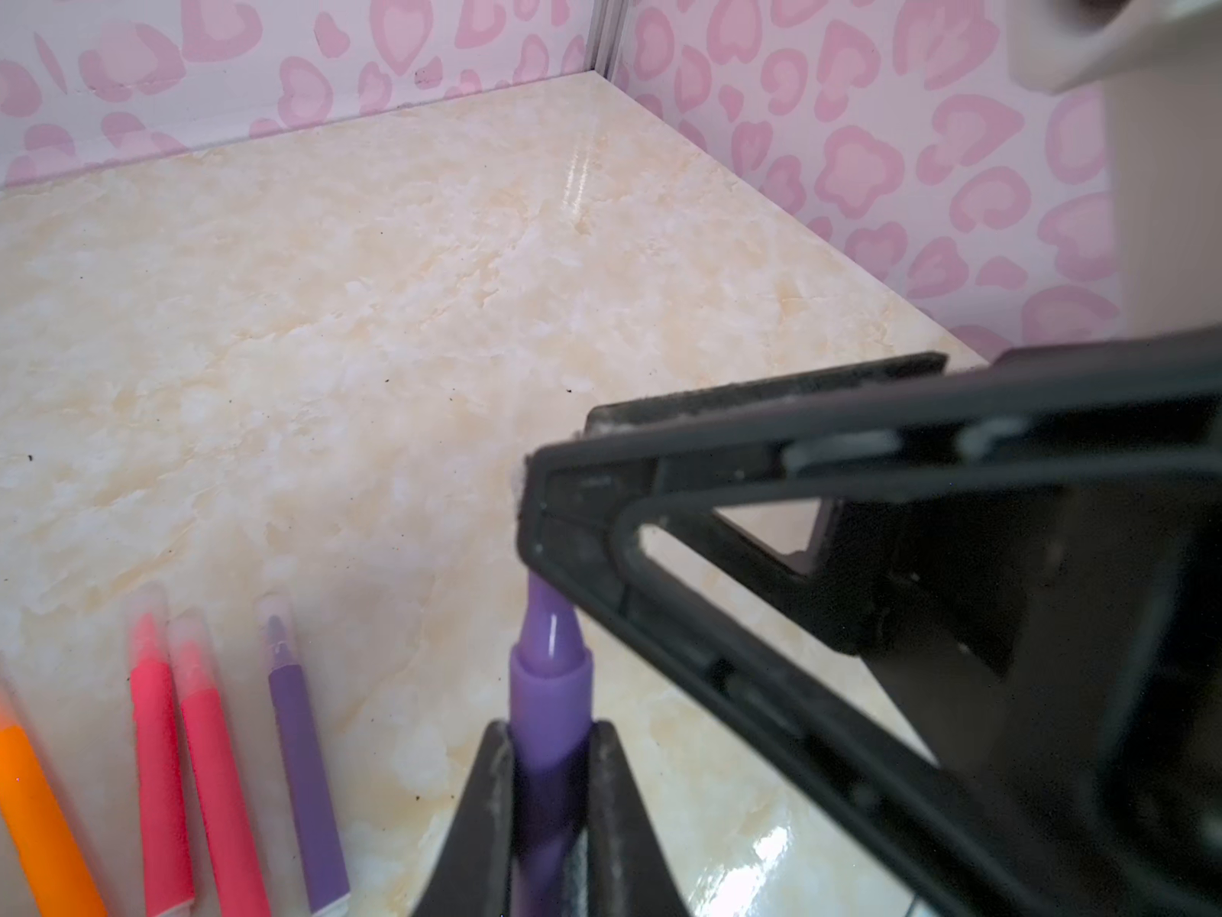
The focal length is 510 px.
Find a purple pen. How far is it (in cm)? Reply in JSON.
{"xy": [543, 800], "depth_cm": 7.3}
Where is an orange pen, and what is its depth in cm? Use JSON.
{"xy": [33, 835], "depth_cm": 20.2}
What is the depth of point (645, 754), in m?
0.26
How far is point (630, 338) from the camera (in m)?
0.43
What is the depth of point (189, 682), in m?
0.24
